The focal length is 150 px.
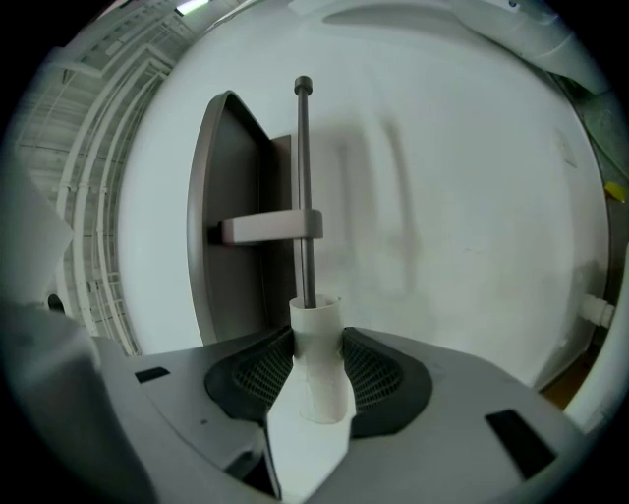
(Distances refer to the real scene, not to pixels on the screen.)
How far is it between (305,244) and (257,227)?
3.4 centimetres

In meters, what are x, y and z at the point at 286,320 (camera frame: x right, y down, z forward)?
(-0.040, 0.086, 0.179)

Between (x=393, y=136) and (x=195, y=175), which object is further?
(x=393, y=136)

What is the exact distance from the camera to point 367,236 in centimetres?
16.9

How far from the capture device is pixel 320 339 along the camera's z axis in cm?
9.1

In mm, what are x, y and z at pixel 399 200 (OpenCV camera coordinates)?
(98, -63, 161)

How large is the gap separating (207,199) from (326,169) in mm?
143

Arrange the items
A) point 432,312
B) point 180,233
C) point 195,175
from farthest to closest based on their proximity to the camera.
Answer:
point 180,233 > point 432,312 > point 195,175

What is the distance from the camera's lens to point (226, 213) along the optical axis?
11.9 centimetres

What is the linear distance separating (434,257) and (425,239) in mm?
25

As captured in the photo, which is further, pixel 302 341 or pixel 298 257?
pixel 298 257

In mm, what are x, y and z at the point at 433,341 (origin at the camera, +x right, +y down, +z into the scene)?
(157, 120, 154)

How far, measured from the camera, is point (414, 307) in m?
0.16

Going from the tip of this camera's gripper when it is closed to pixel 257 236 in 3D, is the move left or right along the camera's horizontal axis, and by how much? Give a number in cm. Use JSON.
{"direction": "left", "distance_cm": 3.3}

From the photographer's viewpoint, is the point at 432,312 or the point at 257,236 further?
the point at 432,312

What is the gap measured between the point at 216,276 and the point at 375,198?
7.15 inches

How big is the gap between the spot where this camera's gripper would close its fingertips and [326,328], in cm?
2.0

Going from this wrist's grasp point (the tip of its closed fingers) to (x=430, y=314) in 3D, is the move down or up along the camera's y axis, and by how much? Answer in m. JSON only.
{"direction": "down", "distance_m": 0.026}

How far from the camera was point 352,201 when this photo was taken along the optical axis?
0.563 feet

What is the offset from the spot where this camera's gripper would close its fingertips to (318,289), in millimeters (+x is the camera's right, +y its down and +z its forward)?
(8, -6, 78)

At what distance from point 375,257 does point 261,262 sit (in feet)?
0.46

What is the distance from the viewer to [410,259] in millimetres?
161

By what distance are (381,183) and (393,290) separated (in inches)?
5.16

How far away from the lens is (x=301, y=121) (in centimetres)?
9.7

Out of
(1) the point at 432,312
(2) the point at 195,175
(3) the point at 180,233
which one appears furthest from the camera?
(3) the point at 180,233

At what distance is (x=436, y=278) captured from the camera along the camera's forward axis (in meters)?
0.15

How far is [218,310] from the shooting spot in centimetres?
10.1
